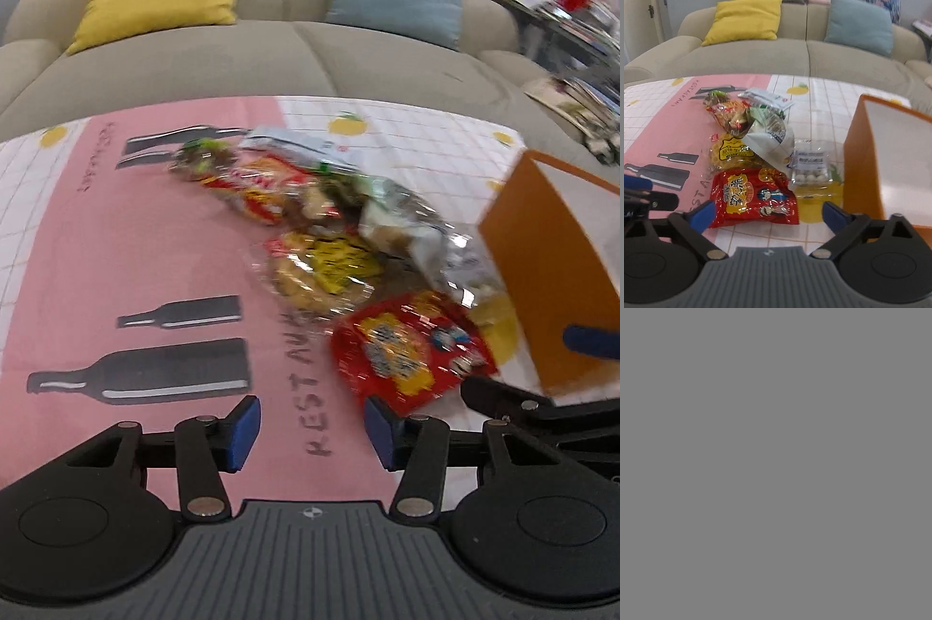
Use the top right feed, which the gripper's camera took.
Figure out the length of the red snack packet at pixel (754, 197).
12.0cm

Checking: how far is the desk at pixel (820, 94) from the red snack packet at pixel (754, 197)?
35.8cm

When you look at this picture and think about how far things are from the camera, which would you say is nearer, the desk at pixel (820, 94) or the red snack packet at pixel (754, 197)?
the red snack packet

